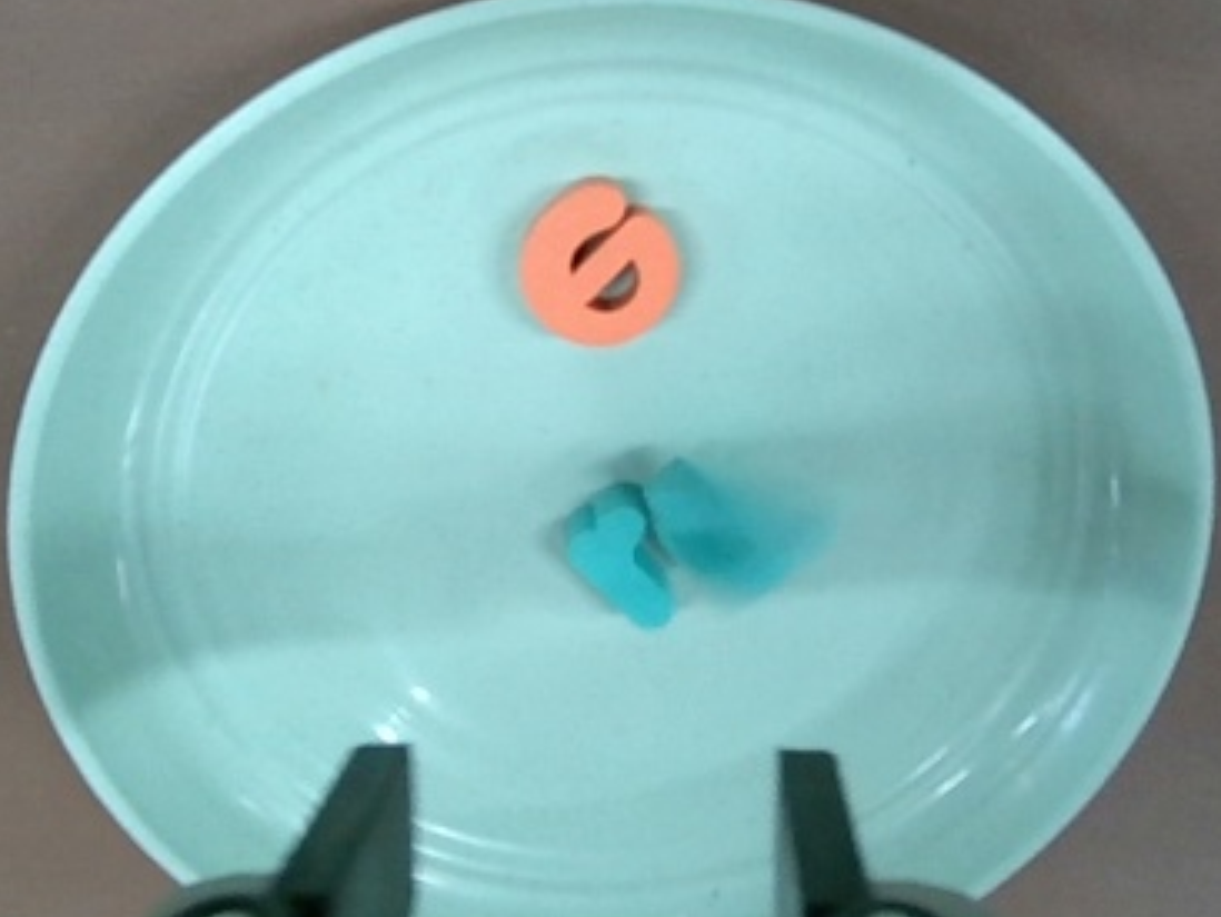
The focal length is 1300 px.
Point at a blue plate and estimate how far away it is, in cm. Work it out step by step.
Position in the image: (311, 445)
Edges: (68, 743), (1145, 251)
Apparent span = √((1145 - 68)² + (743 - 251)²) = 1184 px
Real span ≈ 19.3 cm
Depth = focal length · real span / apparent span = 1300 · 19.3 / 1184 = 21.2 cm
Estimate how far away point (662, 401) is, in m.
0.226
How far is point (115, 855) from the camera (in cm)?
25.8
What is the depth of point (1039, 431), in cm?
23.0
